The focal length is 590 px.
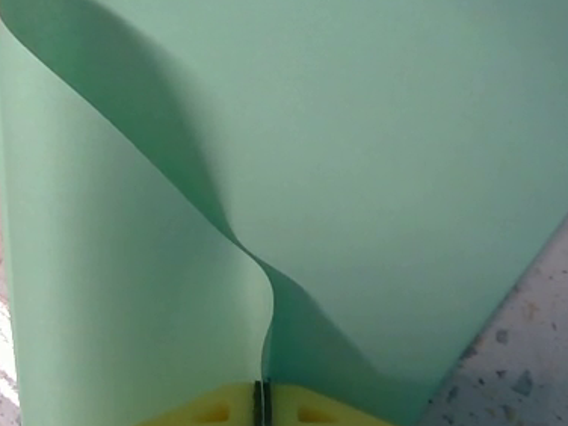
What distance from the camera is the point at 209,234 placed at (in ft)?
0.32

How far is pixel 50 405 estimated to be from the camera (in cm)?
9.7

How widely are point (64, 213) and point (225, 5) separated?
0.148 feet

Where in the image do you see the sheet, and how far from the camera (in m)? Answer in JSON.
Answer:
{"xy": [407, 86], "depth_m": 0.097}

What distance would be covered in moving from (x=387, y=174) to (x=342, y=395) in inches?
1.41

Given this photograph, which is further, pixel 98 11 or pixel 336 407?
pixel 98 11

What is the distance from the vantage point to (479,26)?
9.7 centimetres

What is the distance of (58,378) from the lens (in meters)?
0.10

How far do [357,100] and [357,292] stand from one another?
3.1 cm

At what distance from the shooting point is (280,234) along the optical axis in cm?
9.7

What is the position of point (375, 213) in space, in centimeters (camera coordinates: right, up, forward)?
(1.5, 0.0, 9.6)

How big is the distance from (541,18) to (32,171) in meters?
0.09

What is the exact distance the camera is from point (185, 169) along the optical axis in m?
0.10

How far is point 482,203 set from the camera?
0.09 meters

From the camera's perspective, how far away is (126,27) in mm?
102

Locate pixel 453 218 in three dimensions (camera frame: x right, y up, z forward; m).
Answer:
(0.027, -0.001, 0.095)
